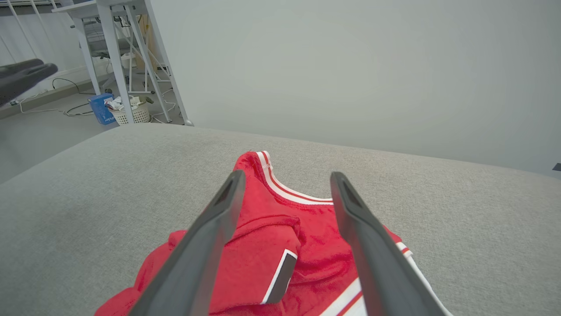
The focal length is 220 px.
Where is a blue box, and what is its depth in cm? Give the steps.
Pixel: (104, 115)
Edges: (99, 95), (110, 122)
Apparent size = √((110 − 99)² + (122 − 95)²) = 29 px
Physical size ≈ 20.3 cm
Distance = focal length × physical size ÷ apparent size = 220 × 20.3 ÷ 29 = 154.0 cm
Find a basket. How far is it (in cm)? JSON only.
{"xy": [141, 114], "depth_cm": 144.4}
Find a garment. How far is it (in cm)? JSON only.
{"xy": [287, 274], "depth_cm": 17.7}
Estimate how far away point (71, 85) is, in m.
2.329
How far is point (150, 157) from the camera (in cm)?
42.3
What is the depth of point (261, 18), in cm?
55.1
